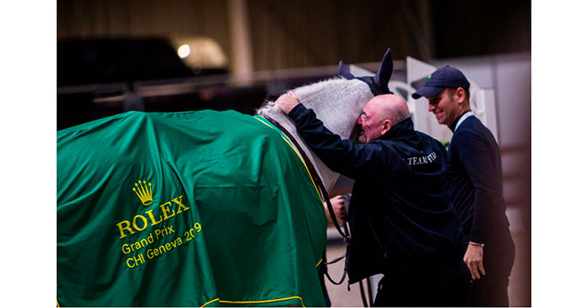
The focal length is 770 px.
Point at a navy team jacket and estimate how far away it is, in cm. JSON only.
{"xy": [392, 198], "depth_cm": 367.2}
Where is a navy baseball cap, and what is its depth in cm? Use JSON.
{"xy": [443, 82], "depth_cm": 418.9}
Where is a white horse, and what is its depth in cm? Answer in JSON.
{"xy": [334, 106], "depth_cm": 362.4}
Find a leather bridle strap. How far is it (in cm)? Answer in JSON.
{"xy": [313, 177], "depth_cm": 343.5}
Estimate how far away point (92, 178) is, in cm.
304.1
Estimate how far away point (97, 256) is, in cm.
304.7
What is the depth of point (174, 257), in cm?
312.9
